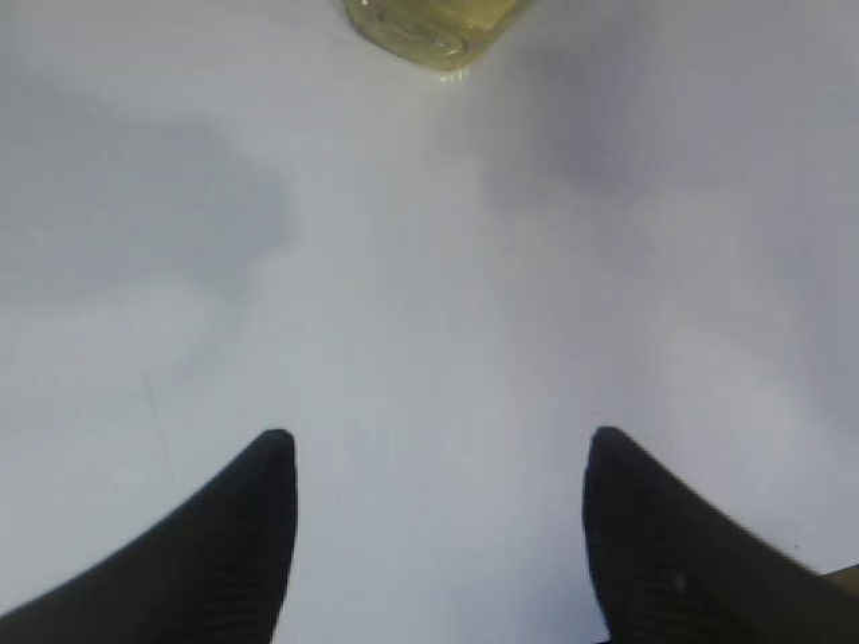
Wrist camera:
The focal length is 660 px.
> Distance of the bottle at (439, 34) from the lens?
24.7 cm
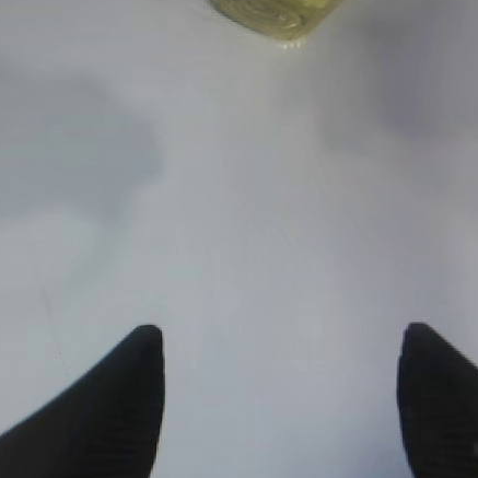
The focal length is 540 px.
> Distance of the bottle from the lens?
24.5 cm
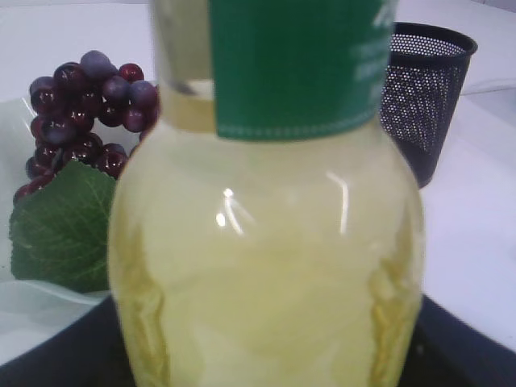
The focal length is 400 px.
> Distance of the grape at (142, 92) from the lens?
25.4 cm
